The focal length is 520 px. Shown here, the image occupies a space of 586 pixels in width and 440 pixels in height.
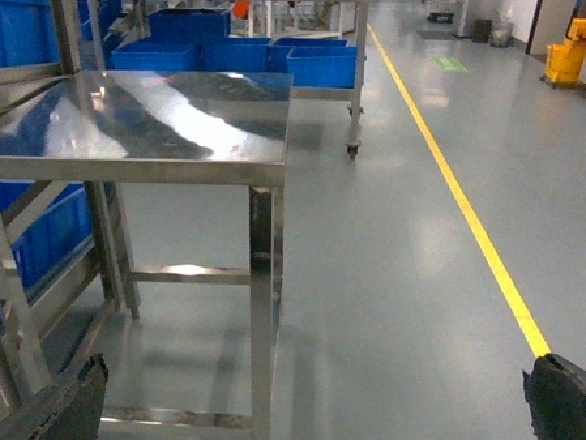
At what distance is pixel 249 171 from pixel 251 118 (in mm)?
232

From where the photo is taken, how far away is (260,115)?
1003 millimetres

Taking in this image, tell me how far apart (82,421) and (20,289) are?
97.9 centimetres

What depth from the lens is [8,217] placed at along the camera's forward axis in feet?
2.960

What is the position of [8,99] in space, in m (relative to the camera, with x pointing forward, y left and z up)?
(1.016, 0.561, 0.237)

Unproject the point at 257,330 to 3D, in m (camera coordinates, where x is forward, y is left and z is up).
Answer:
(0.923, 0.064, -0.199)

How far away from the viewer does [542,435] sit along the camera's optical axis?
97mm

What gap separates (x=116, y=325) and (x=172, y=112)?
0.892m

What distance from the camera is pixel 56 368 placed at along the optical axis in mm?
1433

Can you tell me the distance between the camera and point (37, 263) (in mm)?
1347

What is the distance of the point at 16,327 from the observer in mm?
943

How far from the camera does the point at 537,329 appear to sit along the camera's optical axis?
1690 mm

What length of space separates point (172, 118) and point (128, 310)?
92.5 centimetres

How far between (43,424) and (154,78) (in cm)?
129.4

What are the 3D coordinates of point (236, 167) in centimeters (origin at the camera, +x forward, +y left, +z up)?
(78.4, 8.5, 7.7)

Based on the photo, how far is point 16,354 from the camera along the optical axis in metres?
0.975

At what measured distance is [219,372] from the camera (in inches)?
57.36
